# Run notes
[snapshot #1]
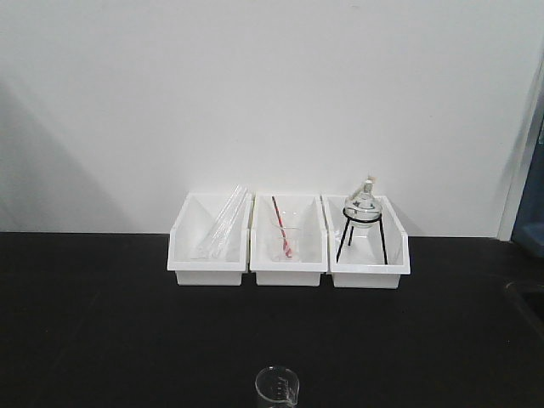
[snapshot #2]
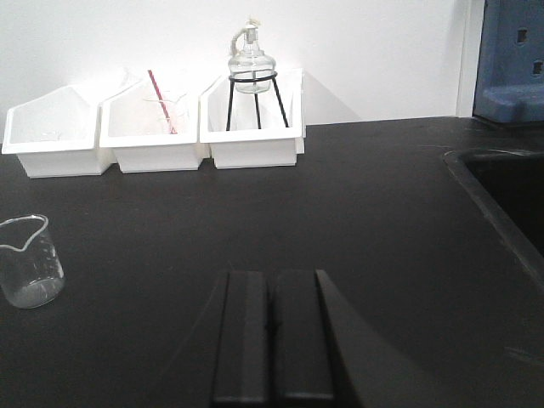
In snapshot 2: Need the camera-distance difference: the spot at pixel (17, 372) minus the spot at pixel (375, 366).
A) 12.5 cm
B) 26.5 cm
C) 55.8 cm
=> B
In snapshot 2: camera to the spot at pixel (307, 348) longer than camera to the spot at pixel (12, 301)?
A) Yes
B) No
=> B
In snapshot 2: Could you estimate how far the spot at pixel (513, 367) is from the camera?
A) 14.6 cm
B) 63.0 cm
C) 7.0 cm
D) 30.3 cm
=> D
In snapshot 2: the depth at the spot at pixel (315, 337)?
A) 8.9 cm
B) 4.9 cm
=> A
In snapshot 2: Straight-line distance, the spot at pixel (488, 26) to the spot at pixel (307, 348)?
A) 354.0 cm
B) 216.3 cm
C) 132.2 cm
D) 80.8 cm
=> D
